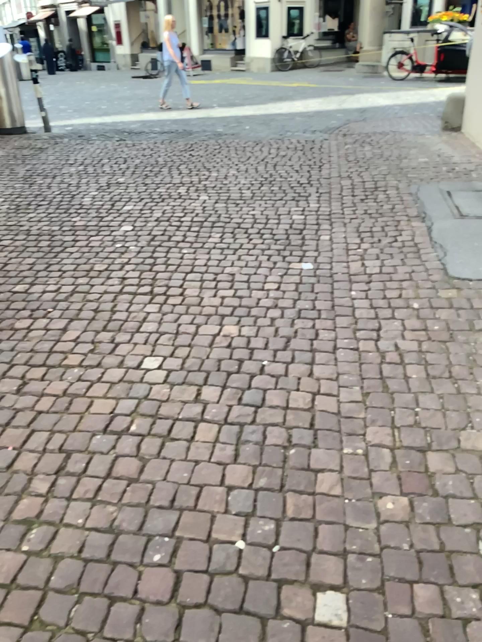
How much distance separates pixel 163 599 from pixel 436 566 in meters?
0.81

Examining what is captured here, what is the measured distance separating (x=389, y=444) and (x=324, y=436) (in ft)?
0.82

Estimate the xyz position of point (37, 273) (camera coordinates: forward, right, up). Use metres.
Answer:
(3.71, -1.42, 0.29)

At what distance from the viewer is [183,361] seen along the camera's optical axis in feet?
8.61

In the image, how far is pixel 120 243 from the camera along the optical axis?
4.10 m

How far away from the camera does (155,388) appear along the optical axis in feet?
8.00

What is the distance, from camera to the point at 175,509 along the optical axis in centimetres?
182

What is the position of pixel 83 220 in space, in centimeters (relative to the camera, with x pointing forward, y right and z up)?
(461, -137, 82)

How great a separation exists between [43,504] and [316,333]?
1.54 metres

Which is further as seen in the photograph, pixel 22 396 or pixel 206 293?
pixel 206 293

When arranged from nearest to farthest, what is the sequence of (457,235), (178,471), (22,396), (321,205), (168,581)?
(168,581) → (178,471) → (22,396) → (457,235) → (321,205)

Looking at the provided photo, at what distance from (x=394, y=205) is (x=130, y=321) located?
8.63ft

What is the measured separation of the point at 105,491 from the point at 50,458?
12.5 inches

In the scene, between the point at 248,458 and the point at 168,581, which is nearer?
the point at 168,581

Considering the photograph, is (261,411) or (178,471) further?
(261,411)

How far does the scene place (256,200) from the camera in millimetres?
4812

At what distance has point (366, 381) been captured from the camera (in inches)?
94.7

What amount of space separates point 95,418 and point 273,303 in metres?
1.28

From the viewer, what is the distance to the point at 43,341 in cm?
288

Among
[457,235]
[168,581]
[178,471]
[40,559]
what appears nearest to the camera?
[168,581]

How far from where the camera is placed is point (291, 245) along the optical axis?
389 cm

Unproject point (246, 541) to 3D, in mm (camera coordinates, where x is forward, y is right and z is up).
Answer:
(1682, 19, -726)

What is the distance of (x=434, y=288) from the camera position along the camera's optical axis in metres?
3.14
